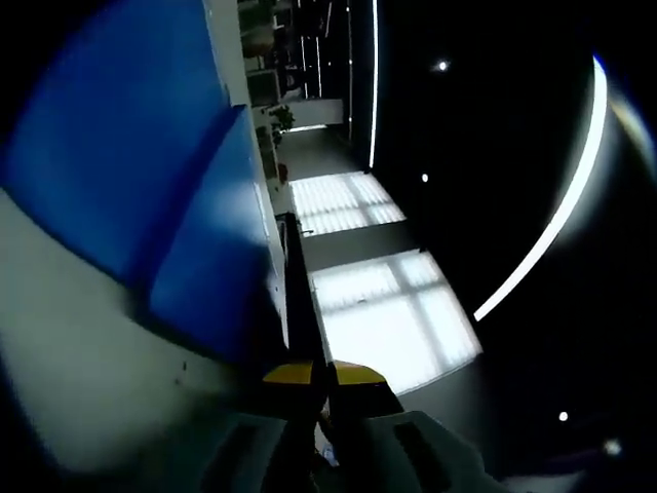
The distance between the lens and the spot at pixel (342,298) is 2.68 meters.
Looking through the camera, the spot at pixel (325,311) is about 2.56 meters away.
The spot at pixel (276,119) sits 2.87 meters from the camera.
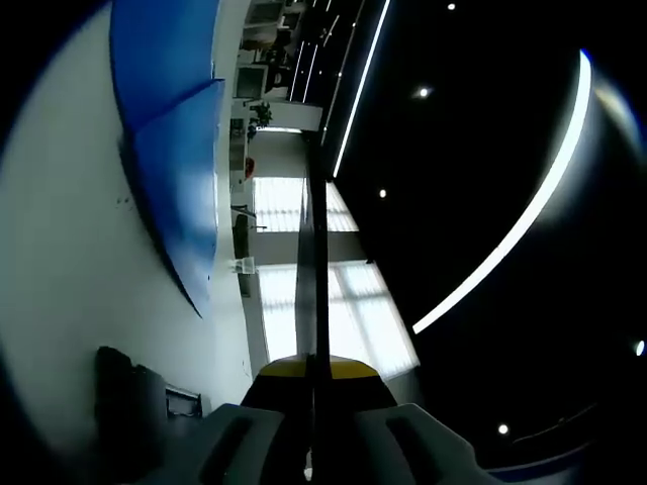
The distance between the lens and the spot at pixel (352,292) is 2.91 meters.
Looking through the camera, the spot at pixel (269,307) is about 2.49 meters away.
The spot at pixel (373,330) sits 2.53 meters from the camera.
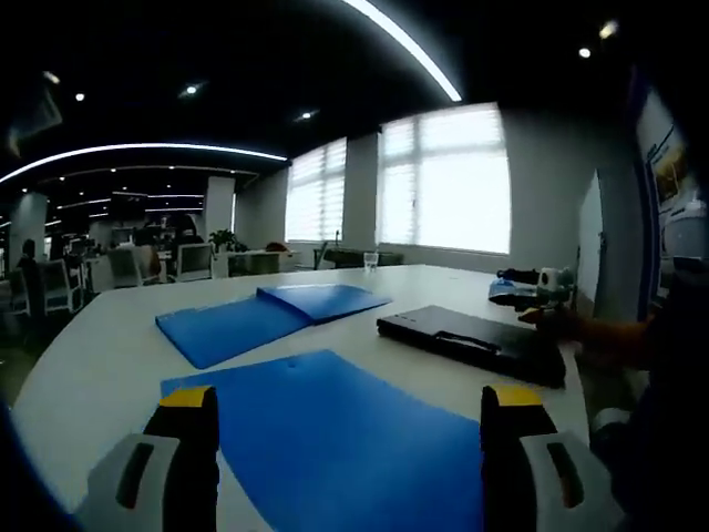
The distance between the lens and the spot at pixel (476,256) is 2.24 meters.
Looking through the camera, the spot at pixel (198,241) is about 2.42 meters away.
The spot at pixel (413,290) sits 0.85 meters from the camera.
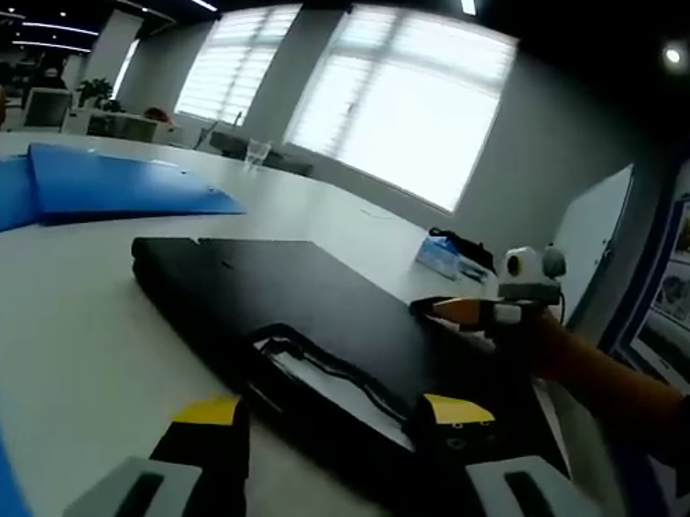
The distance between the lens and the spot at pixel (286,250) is 0.30 meters.
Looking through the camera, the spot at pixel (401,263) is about 0.56 meters away.
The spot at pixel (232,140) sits 2.66 meters from the camera.
